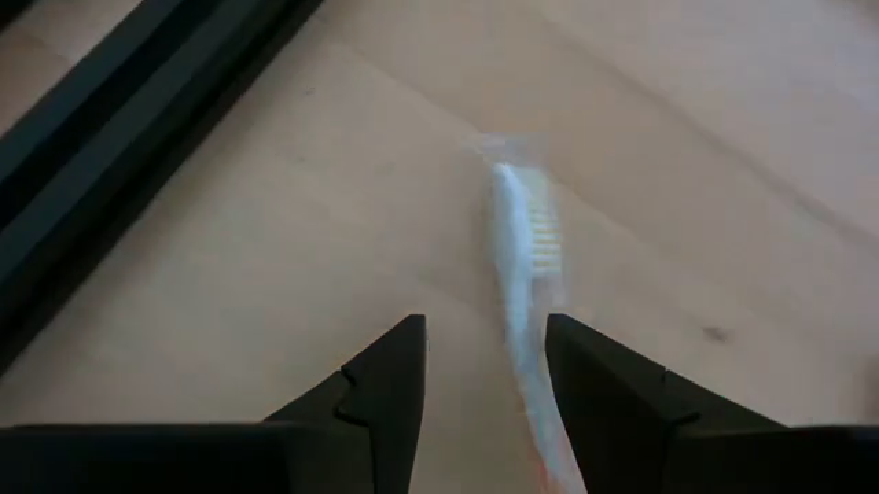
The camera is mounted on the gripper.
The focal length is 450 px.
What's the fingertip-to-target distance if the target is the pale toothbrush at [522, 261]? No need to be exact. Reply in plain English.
2 cm from the fingertips.
